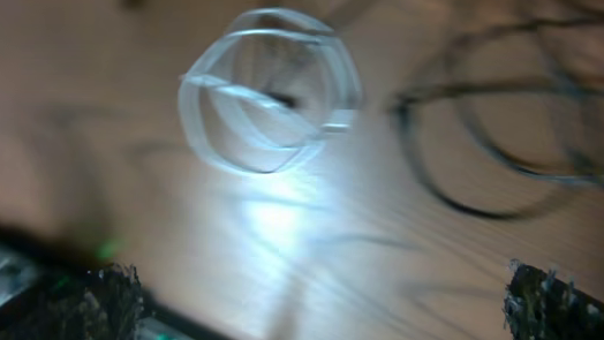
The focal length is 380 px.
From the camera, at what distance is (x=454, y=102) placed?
0.296 m

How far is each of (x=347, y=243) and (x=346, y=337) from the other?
108mm

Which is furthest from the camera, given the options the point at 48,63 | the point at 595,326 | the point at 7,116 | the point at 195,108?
the point at 7,116

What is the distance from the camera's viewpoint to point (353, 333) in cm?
38.4

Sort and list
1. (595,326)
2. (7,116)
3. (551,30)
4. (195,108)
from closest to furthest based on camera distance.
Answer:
(595,326), (551,30), (195,108), (7,116)

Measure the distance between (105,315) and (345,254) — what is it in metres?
0.291

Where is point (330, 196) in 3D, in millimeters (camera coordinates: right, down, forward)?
(26, 24, 345)

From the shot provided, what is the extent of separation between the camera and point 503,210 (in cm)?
31.1

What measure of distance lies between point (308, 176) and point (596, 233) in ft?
0.804

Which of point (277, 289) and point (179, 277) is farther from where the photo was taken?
point (179, 277)

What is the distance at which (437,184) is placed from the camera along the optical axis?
318mm

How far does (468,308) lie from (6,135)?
0.514m

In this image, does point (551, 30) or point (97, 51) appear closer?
point (551, 30)

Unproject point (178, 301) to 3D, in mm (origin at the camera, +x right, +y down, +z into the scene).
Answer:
(-140, 149, 427)

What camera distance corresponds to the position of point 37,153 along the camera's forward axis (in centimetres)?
41.3

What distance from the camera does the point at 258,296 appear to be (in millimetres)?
398

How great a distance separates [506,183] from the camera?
304 millimetres

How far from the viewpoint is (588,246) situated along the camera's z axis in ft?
0.993

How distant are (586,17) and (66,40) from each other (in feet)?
1.454

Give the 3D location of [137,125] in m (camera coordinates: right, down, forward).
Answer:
(-0.161, -0.044, 0.371)

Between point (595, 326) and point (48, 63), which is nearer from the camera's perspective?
point (595, 326)

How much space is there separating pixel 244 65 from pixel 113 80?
13.7 centimetres

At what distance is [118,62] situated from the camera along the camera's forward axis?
0.357m
